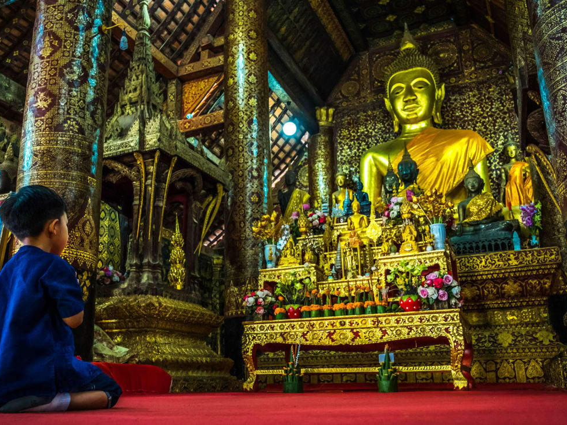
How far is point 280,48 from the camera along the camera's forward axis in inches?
429

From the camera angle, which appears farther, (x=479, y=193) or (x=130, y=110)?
(x=479, y=193)

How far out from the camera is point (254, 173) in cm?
688

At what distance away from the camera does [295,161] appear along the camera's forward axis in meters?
14.3

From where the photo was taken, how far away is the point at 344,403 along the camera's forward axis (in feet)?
7.03

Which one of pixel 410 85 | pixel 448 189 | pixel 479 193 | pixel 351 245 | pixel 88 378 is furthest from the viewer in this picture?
pixel 410 85

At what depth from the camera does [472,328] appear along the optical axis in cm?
546

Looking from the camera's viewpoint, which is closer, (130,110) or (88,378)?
(88,378)

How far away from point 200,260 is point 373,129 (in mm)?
5900

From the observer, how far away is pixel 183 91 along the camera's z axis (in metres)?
11.2

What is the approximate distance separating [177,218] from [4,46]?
5166mm

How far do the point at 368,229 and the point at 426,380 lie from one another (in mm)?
1660

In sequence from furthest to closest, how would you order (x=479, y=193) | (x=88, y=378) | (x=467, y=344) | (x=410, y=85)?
(x=410, y=85), (x=479, y=193), (x=467, y=344), (x=88, y=378)

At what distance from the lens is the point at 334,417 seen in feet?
4.43

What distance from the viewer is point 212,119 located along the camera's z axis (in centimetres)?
1027

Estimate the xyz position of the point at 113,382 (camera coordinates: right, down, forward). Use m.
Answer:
(-0.59, 0.59, 1.87)

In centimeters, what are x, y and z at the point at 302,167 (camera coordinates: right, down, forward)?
(48, -115, 1364)

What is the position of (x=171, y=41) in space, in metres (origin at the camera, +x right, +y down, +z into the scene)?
(-2.28, -3.46, 10.86)

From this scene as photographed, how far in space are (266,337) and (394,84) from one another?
7.73 metres

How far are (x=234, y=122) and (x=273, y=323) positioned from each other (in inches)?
138

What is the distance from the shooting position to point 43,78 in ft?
12.7

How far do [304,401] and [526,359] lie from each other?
138 inches

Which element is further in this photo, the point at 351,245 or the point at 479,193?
the point at 479,193
